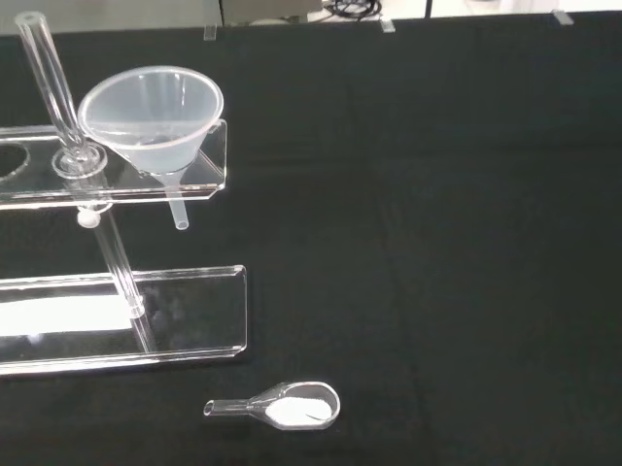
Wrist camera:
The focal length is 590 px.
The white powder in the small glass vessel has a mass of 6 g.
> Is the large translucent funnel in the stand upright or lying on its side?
The funnel is upright, with its wide mouth facing up.
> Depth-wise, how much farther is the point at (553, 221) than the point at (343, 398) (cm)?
Approximately 14.5 cm
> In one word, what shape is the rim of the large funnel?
Round
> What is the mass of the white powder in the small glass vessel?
6 g
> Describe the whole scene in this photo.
A clear plastic stand holding a translucent funnel sits at the left on a black surface. In front of it lies a small clear glass vessel with a narrow neck and some white powder inside. Most of the right side of the surface is empty.
